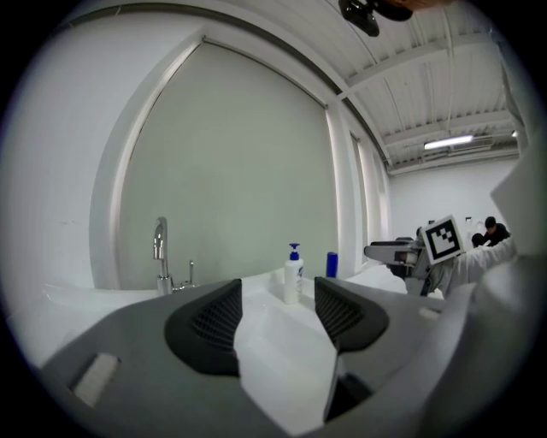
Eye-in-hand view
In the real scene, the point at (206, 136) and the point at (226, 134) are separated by 10.8 cm, point to point.
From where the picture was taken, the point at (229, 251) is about 57.1 cm away.
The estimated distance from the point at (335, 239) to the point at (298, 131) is 103.4 cm.
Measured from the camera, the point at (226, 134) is 59.3 cm away.
